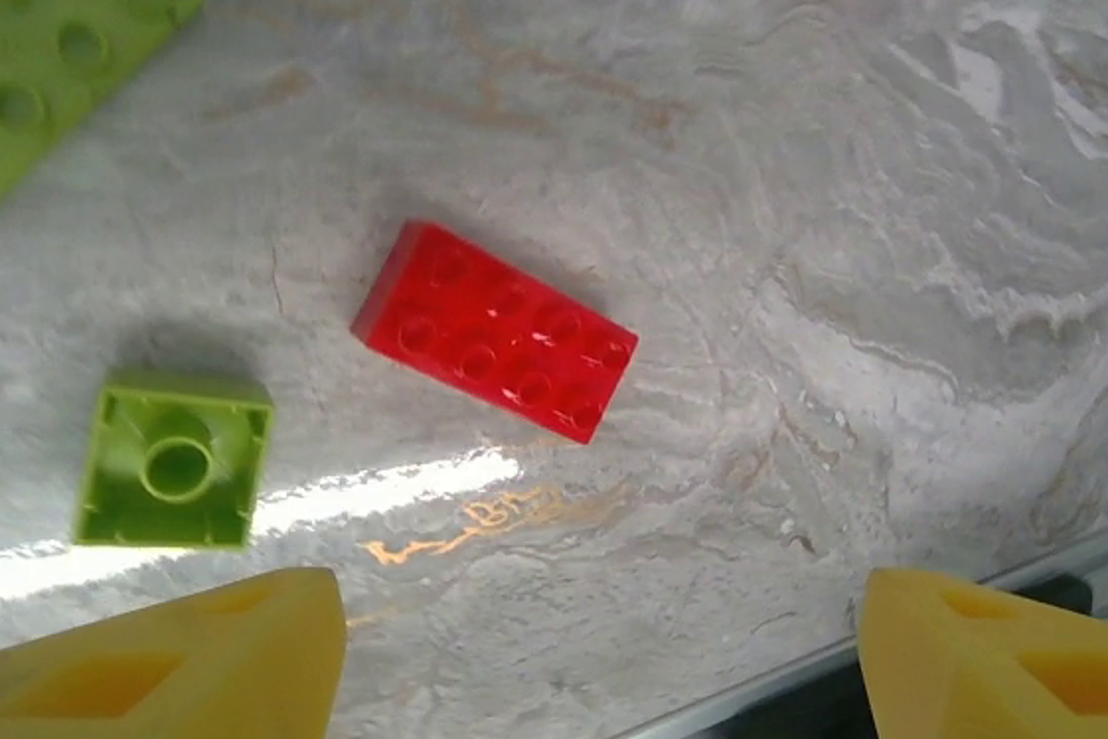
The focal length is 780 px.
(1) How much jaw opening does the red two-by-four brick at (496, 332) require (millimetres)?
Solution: 31 millimetres or so.
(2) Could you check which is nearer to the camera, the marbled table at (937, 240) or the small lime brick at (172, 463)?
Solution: The small lime brick is in front.
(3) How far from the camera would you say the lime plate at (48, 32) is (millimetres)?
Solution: About 142 millimetres from the camera.
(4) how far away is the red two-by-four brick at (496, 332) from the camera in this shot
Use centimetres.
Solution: Roughly 18.3 centimetres from the viewpoint.
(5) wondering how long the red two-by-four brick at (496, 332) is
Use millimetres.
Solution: 65 millimetres, roughly.
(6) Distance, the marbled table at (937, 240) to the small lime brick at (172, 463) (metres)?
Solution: Best guess: 0.247 metres.
